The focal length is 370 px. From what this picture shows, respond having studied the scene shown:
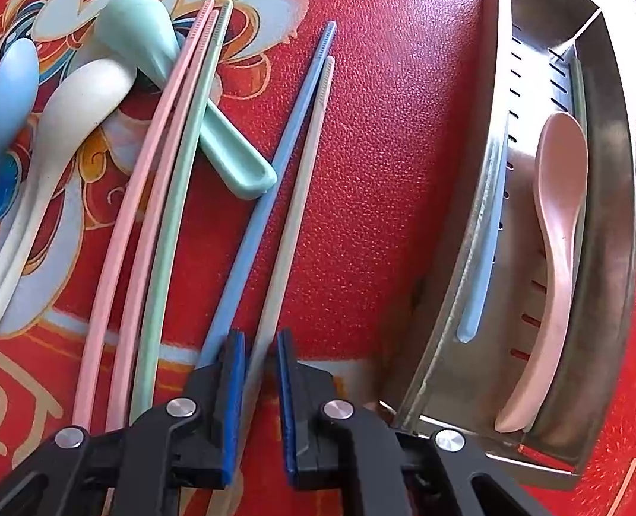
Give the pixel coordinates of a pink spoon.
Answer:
[553,230]

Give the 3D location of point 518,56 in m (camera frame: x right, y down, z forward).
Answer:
(0.127, -0.118, 0.173)

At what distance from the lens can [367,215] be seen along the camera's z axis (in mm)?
144

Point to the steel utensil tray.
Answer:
(613, 219)

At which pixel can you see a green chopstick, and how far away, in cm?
(179, 182), 12.4 cm

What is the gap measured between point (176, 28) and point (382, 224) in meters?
0.138

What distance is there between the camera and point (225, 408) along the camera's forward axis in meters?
0.082

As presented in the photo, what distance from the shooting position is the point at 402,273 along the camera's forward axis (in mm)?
142

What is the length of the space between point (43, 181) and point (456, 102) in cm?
19.3

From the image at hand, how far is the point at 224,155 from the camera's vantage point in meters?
0.129

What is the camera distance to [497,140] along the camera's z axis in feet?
0.366

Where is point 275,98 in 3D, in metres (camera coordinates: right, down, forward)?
(-0.017, -0.069, 0.147)

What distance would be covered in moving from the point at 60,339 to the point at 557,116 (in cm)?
24.5

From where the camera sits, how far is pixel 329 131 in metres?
0.148

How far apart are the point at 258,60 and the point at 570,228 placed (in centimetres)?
16.7

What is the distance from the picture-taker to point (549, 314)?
0.128 meters

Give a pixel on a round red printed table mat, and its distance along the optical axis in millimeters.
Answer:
[381, 28], 162 millimeters

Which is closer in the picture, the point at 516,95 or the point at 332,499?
the point at 332,499

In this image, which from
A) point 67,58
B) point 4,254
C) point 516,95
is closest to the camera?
point 4,254

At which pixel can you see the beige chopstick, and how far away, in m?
[293,206], 0.135 m

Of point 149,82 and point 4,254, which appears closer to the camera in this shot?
point 4,254

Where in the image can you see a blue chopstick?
(479, 278)

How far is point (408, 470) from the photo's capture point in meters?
0.072
